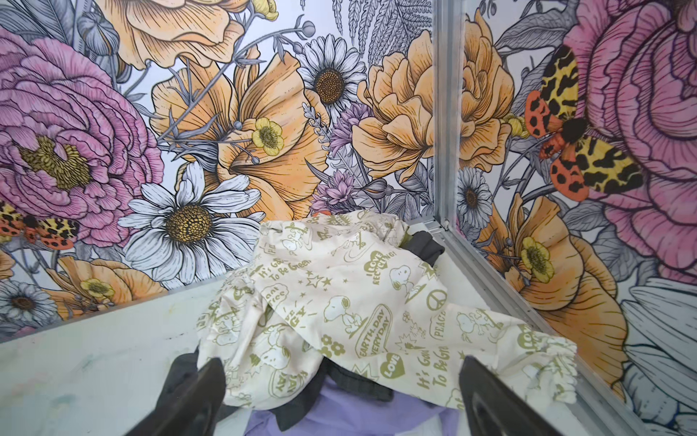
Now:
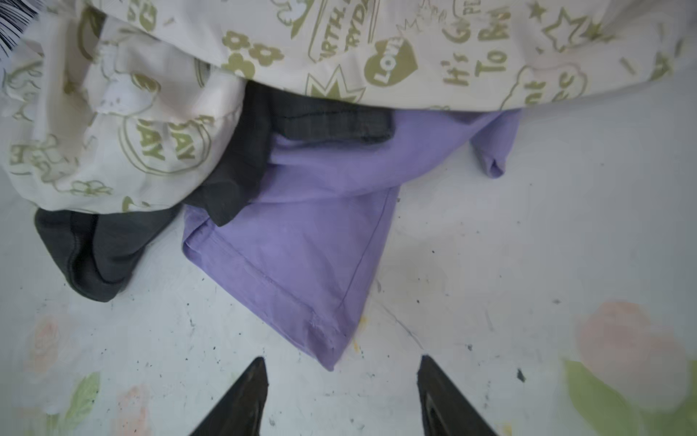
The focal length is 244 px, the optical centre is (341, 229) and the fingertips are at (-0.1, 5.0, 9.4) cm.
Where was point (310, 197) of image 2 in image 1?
[338, 425]
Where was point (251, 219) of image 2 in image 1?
[297, 428]
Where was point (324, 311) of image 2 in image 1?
out of view
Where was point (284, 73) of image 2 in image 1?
[344, 360]
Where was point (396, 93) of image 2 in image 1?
[394, 383]
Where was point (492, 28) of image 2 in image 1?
[439, 363]
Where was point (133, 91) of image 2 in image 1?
[281, 356]
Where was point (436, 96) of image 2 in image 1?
[413, 390]
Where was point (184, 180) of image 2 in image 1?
[281, 400]
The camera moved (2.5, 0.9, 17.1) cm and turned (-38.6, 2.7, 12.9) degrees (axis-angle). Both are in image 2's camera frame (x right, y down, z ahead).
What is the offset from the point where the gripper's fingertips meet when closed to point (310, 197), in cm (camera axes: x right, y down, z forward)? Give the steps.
Match in image 1: (338, 425)
Lens distortion: small, but non-square pixels can throw off triangulation
Depth by eye ≈ 16.6 cm
Right of the camera ≈ -2.2 cm
Down from the camera ≈ -2.0 cm
Offset = (right, down, depth) − fingertips = (-2.2, -2.0, 16.6) − (-0.1, 5.0, 9.4) = (-2.1, -7.0, 7.2) cm
Between the fingers? no
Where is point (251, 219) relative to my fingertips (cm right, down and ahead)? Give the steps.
Match in image 1: (297, 428)
Lens distortion: small, but non-square pixels can throw off triangulation
Depth by eye ≈ 19.0 cm
Right of the camera = (x − centre x) × depth ÷ focal length = (251 − 341) × 19.0 ÷ 244 = -7.0 cm
Down from the camera = (y − centre y) × depth ÷ focal length = (219 − 229) × 19.0 ÷ 244 = -0.8 cm
Offset = (right, down, depth) − fingertips = (-7.0, -0.8, 19.0) − (-0.1, 5.0, 9.4) = (-6.9, -5.8, 9.6) cm
Between the fingers? no
